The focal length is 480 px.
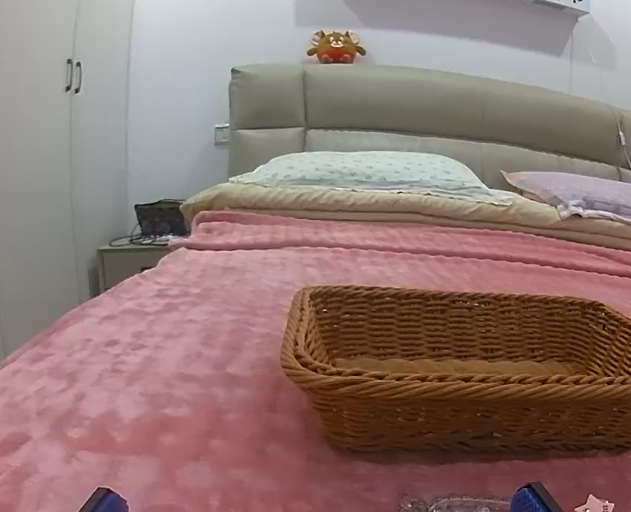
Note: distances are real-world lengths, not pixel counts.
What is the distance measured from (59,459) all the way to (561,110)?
201.3 cm

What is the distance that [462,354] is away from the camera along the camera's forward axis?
38.8cm

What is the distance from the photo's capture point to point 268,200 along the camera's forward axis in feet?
3.978

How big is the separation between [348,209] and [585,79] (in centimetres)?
150.2

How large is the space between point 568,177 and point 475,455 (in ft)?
4.431

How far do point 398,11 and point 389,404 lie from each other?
2.023 meters

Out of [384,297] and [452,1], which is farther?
[452,1]

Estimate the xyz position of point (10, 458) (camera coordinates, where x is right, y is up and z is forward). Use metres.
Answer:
(-0.191, -0.114, 0.230)

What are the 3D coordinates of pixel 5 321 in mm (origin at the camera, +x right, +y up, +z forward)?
(-915, -147, 1184)

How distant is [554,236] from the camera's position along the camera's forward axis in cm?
119.4

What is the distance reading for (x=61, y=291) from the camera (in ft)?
4.937

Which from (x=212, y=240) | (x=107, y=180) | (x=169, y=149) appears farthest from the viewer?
(x=169, y=149)

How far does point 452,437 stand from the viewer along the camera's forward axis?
9.94 inches

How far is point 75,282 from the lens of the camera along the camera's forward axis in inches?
62.97

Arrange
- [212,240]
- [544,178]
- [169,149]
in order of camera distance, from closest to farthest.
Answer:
[212,240] < [544,178] < [169,149]

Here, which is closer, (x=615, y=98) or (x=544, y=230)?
(x=544, y=230)

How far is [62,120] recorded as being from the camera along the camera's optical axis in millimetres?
1468

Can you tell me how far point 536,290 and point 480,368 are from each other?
0.427 metres

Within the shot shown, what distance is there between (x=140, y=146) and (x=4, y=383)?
1850 millimetres

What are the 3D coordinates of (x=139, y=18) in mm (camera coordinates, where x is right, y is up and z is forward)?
(-789, 1143, 1902)

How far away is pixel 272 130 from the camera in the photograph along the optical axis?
1776mm

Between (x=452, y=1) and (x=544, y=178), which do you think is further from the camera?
(x=452, y=1)

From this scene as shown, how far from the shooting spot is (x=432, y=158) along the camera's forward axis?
1355 millimetres
